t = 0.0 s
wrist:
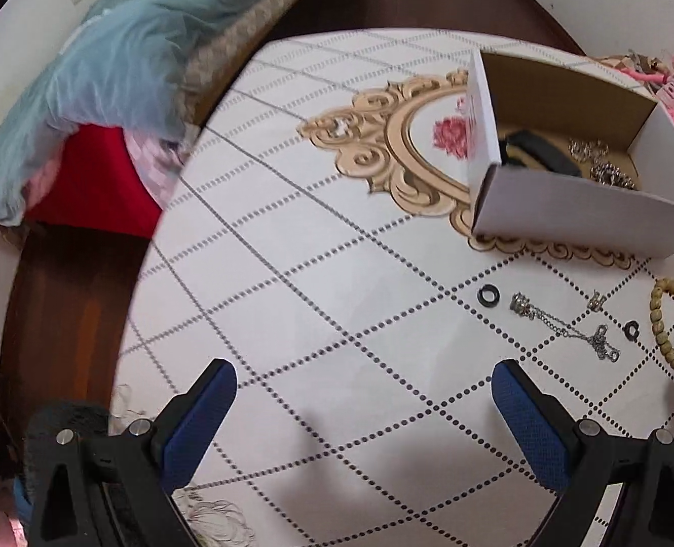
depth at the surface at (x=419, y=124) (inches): 9.2
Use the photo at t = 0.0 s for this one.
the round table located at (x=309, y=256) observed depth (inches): 8.1
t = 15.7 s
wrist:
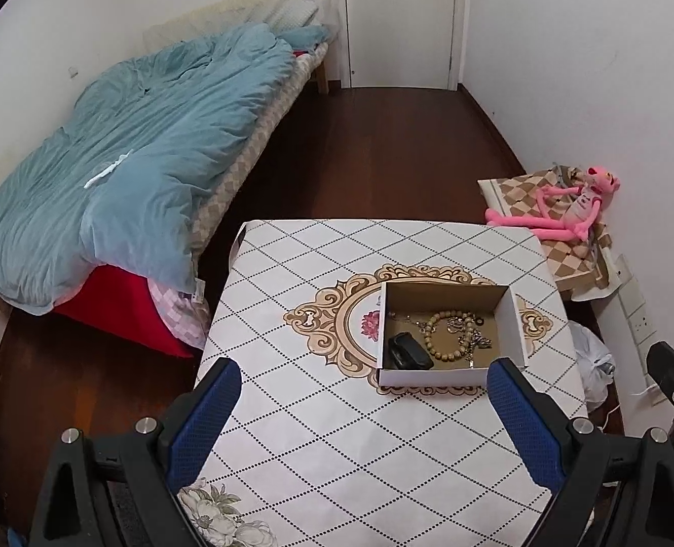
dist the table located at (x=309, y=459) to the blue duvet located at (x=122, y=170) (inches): 23.8
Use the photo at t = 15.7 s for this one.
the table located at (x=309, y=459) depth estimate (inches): 13.2
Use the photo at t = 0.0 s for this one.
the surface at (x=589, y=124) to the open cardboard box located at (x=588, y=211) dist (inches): 5.1
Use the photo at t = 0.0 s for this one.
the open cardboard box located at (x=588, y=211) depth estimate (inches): 5.1
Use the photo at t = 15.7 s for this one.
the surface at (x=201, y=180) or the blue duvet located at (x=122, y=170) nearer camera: blue duvet located at (x=122, y=170)
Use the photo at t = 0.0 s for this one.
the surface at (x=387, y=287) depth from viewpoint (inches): 7.4
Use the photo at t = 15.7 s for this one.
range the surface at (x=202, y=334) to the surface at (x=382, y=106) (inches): 76.4
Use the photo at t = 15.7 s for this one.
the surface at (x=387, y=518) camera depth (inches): 11.0
